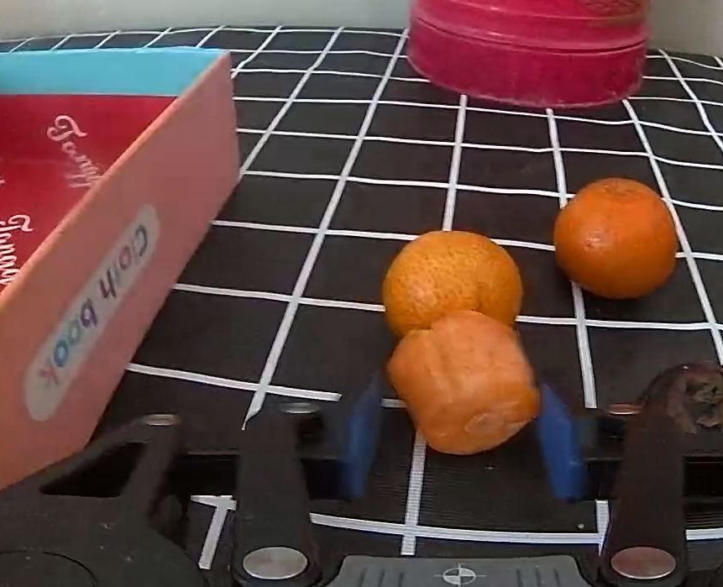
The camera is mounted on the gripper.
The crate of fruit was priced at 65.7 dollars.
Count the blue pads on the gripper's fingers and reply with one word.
Two

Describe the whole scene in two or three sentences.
A gripper with blue-tipped fingers reaches over a black surface with a white grid, with a chunky orange piece that looks like cut carrot between its fingers. Two round orange citrus fruits sit just beyond, and a dark, shrivelled item is at the right edge. A pink box with a red inside stands on the left, and a bright pink round container is at the back.

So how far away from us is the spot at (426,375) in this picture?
14.6 centimetres.

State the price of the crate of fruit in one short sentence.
The crate of fruit was priced at 65.7 dollars.

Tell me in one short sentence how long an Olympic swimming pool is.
An Olympic swimming pool is 50 metres long.

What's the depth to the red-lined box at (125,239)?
17.1 centimetres.

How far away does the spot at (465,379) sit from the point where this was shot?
14.0 centimetres.

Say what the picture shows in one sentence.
The picture shows a gripper around an orange, carrot-like chunk on a black and white gridded surface, with citrus fruits, a box and a pink container nearby.

